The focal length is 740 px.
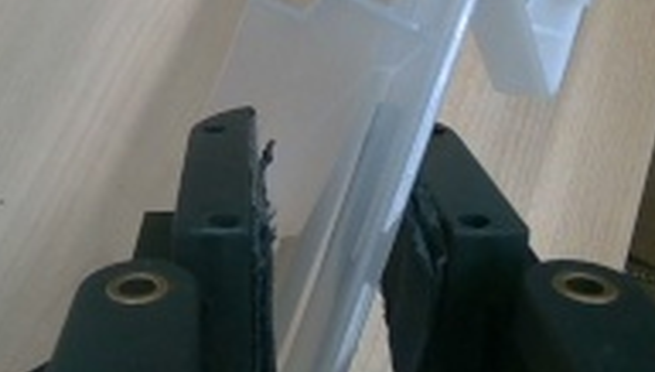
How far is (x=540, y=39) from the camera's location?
0.430 feet

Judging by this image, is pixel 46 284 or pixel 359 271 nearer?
pixel 359 271

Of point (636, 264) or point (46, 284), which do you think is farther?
point (636, 264)

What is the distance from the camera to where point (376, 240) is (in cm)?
8.2

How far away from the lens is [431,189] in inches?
3.38

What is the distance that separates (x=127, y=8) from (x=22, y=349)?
0.279ft

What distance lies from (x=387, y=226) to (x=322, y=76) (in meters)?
0.019

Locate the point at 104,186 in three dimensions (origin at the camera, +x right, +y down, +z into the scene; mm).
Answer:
(-52, 0, 169)

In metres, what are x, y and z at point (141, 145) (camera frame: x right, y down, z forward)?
(-0.045, -0.010, 0.174)

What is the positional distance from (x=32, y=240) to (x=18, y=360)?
26 millimetres

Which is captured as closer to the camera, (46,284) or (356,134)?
(356,134)

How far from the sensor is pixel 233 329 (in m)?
0.076

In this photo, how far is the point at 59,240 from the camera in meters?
0.164

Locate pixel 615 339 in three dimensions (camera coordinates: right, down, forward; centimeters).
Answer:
(2.5, 1.3, 6.7)

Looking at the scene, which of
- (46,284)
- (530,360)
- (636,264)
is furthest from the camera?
(636,264)

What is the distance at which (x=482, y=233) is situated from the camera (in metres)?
0.077

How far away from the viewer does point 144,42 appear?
0.180 metres

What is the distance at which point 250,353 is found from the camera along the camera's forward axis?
3.01 inches

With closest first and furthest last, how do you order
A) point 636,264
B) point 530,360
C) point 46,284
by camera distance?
point 530,360 → point 46,284 → point 636,264

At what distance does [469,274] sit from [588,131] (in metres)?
0.146

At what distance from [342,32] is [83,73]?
110 mm

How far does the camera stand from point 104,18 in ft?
0.584
